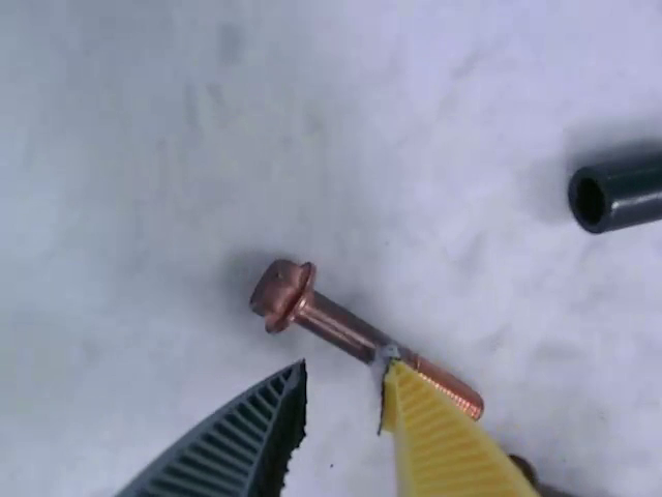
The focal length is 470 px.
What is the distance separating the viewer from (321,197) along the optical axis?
111 millimetres

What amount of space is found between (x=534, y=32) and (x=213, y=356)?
109 millimetres

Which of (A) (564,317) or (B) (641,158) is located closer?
(B) (641,158)

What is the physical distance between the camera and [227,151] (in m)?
0.105

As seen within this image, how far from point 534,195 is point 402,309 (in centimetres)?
4.3

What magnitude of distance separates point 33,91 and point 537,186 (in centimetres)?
11.5

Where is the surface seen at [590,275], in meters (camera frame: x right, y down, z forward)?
(0.072, 0.009, 0.126)

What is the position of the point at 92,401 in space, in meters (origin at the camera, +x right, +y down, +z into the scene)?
(-0.062, 0.043, 0.128)

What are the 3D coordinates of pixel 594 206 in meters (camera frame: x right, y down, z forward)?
(0.065, -0.009, 0.113)

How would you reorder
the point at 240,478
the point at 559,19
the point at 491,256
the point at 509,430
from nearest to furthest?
the point at 240,478 < the point at 559,19 < the point at 491,256 < the point at 509,430

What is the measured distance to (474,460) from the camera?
8.1 cm

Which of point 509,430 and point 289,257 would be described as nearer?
point 289,257

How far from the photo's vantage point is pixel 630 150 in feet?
0.371

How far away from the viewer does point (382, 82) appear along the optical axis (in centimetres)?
10.2

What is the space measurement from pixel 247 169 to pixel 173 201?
19 mm

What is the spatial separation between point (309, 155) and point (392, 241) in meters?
0.030

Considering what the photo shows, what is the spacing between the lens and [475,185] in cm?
11.4

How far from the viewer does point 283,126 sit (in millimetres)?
104

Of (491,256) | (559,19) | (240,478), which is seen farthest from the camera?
(491,256)

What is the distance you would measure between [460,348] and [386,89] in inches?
2.90

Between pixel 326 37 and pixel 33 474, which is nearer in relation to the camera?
pixel 326 37

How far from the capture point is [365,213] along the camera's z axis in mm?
114

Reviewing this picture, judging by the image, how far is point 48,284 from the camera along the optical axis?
0.114 meters
